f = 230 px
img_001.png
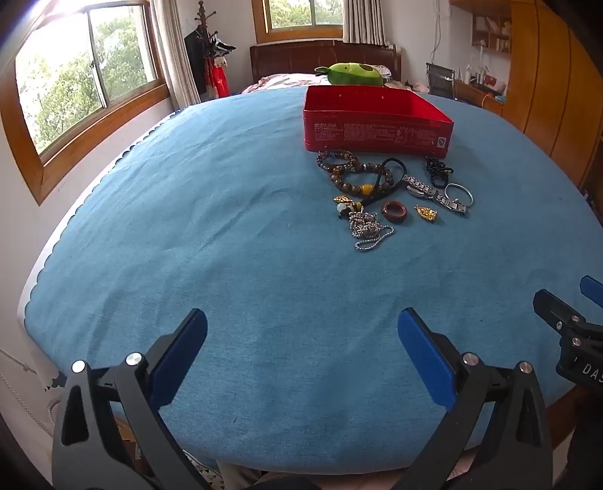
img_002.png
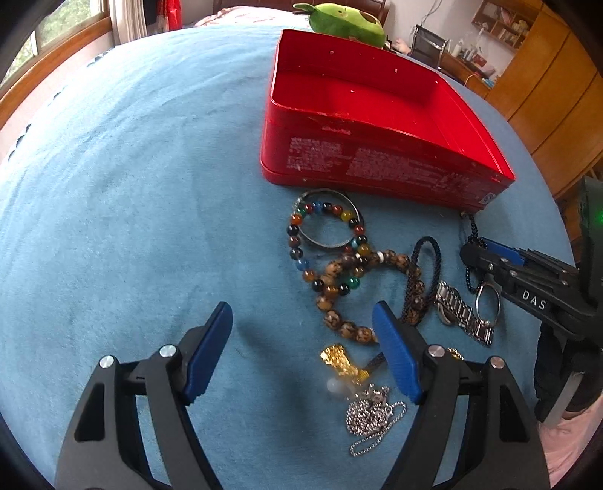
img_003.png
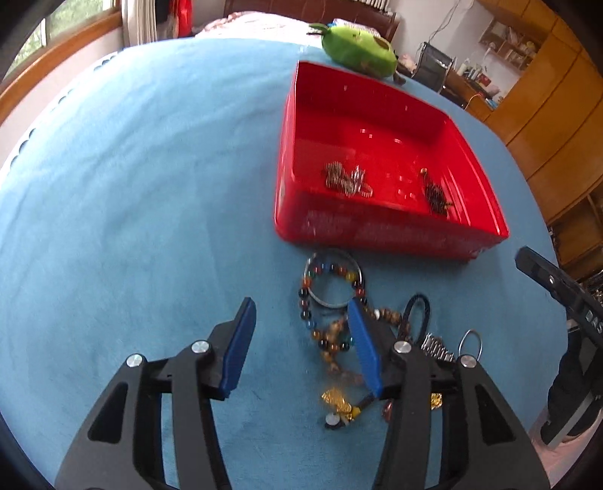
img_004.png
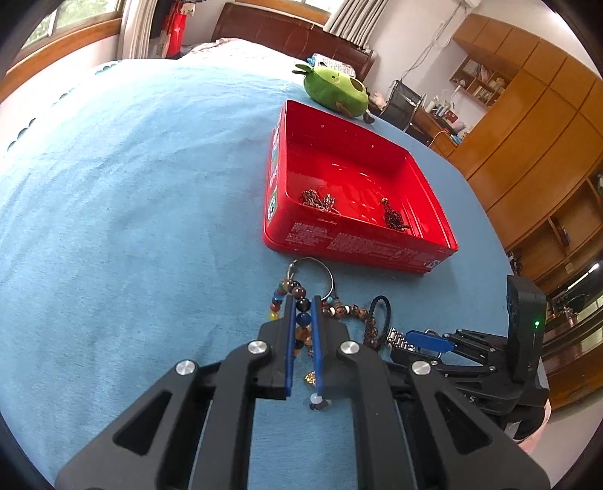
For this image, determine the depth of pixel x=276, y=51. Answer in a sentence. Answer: From the lens, pixel x=276, y=51 is about 179.8 centimeters away.
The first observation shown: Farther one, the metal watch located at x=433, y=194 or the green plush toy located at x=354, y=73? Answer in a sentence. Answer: Comparing the metal watch located at x=433, y=194 with the green plush toy located at x=354, y=73, the object at greater depth is the green plush toy.
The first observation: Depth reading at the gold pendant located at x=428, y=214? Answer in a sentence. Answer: The camera is separated from the gold pendant located at x=428, y=214 by 23.7 centimeters.
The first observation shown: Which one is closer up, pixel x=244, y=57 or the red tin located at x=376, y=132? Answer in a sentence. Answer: Pixel x=244, y=57 and the red tin located at x=376, y=132 differ in depth, and the closer of them is the red tin located at x=376, y=132.
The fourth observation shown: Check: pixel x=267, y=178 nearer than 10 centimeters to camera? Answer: nope
